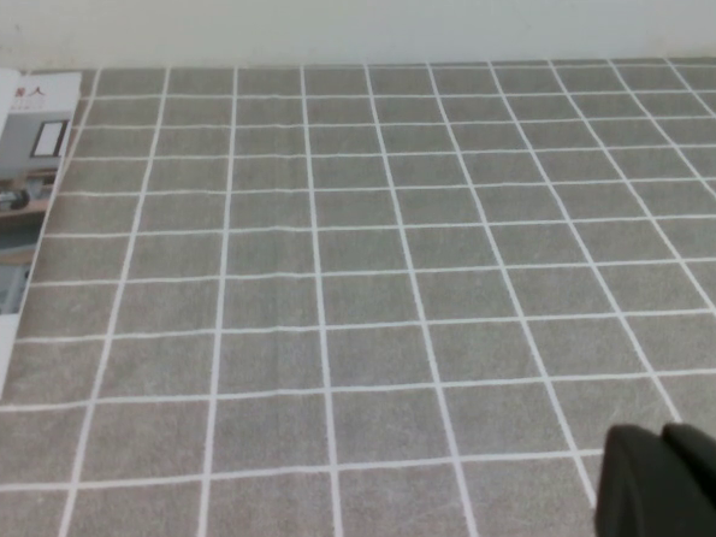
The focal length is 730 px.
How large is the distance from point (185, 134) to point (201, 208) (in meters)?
0.09

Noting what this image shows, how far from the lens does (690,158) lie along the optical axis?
0.48 m

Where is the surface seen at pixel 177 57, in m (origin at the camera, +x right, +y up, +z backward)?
(-0.133, 0.156, -0.547)

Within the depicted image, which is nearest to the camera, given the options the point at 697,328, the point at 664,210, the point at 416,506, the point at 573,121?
the point at 416,506

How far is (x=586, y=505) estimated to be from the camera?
280 millimetres

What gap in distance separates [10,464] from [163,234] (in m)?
0.15

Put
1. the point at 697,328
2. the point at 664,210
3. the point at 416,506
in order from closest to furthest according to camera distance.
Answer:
the point at 416,506 → the point at 697,328 → the point at 664,210

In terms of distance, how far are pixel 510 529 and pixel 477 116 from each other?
319mm

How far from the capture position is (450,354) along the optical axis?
336mm

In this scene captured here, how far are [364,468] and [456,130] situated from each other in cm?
27.9

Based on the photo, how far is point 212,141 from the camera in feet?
1.55

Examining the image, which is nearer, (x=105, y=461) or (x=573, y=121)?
(x=105, y=461)

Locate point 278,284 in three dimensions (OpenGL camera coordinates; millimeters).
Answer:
(-40, -8, -368)

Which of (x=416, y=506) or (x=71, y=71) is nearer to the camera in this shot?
(x=416, y=506)

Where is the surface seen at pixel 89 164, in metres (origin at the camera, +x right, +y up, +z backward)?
(-0.162, 0.063, -0.447)

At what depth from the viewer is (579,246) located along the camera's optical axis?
404mm

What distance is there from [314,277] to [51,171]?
16.7 cm

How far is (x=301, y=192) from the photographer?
17.08 inches

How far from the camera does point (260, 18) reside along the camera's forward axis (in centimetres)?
53.5

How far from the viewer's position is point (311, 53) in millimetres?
558

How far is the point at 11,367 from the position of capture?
1.047 feet

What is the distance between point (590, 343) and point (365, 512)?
142 mm

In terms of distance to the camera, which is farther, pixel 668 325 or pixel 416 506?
pixel 668 325
